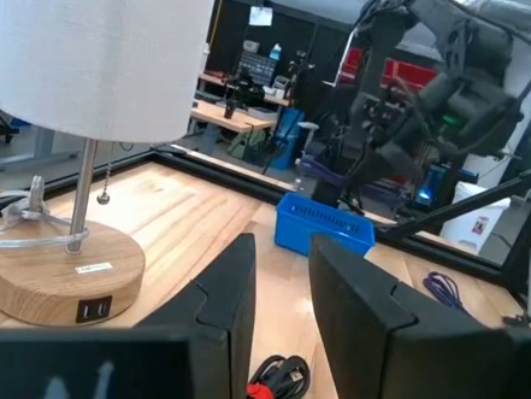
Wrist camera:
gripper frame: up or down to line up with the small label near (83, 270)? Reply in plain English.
To aim directly at the small label near (83, 270), the end effector must shift, in its own frame, down.
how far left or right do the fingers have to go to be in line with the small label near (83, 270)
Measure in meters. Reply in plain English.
The left-right offset of the small label near (83, 270) with respect to the end effector is 0.161 meters left.
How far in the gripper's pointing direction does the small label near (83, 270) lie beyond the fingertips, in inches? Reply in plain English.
Projected onto the approach axis, the distance from the fingertips to the small label near (83, 270) comes to 8.2 inches.
